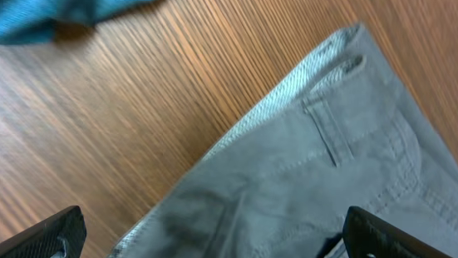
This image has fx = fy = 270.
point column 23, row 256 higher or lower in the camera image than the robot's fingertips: lower
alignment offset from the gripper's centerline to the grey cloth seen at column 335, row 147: right 8cm, down 3cm
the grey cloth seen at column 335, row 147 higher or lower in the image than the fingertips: higher
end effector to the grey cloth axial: 9cm
